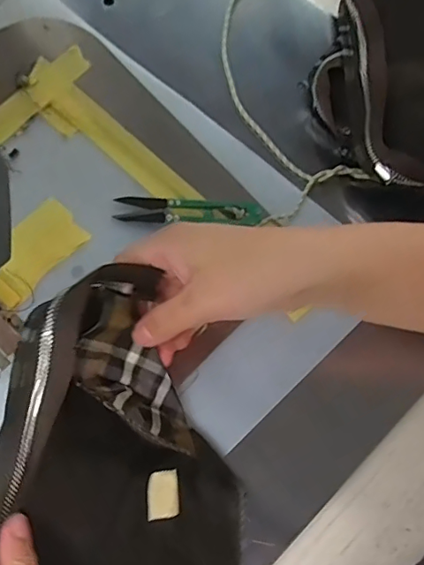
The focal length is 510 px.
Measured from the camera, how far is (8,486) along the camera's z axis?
0.837 feet

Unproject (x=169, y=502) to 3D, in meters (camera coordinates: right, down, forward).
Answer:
(-0.027, 0.138, 0.296)

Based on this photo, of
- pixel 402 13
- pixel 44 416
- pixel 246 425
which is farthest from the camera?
pixel 402 13

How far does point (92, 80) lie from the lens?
44.5 cm

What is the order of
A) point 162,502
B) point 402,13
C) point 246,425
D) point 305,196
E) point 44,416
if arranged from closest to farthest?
point 44,416, point 162,502, point 246,425, point 305,196, point 402,13

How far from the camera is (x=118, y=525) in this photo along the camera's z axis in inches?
11.05

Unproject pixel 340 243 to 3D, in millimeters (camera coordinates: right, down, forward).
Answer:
(69, -17, 291)

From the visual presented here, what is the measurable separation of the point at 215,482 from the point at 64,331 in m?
0.136

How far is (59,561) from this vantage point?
265 mm

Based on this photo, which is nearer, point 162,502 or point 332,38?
point 162,502

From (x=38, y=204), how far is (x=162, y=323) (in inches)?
6.63

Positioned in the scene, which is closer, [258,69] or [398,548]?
[398,548]

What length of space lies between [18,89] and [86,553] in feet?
1.156

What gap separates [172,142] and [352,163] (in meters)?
0.136

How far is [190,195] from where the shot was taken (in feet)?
1.325

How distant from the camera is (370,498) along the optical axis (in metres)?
0.323

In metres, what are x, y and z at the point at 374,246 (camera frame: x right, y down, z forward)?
(0.089, -0.016, 0.295)

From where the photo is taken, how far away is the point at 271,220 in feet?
1.286

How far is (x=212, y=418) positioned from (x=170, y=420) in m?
0.036

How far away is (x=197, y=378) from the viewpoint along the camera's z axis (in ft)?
1.137

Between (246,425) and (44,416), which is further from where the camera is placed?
(246,425)

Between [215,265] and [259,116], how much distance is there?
198 mm

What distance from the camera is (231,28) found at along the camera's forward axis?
473 millimetres
